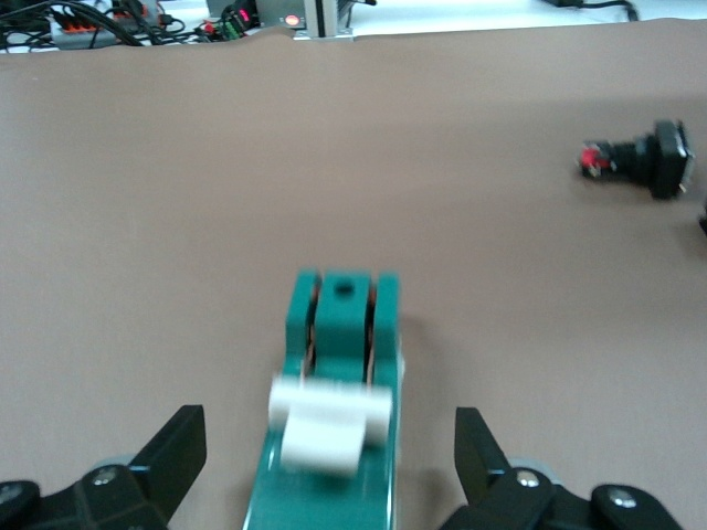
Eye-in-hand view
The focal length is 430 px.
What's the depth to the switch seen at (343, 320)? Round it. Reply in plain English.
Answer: The switch seen at (343, 320) has a depth from the camera of 15cm.
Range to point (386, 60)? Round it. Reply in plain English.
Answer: Point (386, 60) has a depth from the camera of 52cm.
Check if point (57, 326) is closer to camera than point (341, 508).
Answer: No
